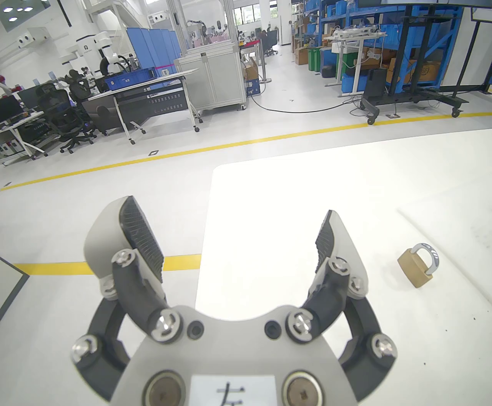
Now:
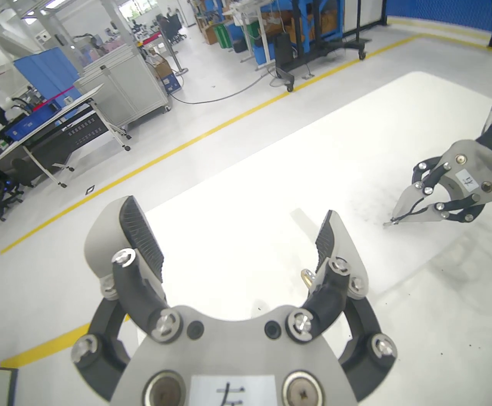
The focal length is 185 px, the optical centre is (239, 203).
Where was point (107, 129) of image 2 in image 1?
[187, 107]
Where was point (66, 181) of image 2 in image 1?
[136, 140]
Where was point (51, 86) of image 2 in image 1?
[150, 60]
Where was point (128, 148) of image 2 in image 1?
[197, 130]
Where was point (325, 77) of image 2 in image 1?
[411, 121]
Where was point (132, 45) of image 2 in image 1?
[235, 43]
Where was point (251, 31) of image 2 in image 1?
[346, 60]
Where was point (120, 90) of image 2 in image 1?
[210, 78]
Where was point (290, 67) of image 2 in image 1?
[377, 102]
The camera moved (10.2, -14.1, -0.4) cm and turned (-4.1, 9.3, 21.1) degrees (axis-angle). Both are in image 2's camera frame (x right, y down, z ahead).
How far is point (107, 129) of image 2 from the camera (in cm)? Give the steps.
Same point in image 1: (187, 107)
Lens distortion: too large to triangulate
Estimated depth ≈ 238.0 cm
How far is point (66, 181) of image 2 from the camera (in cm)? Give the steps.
Same point in image 1: (136, 140)
Lens distortion: too large to triangulate
Estimated depth ≈ 256.3 cm
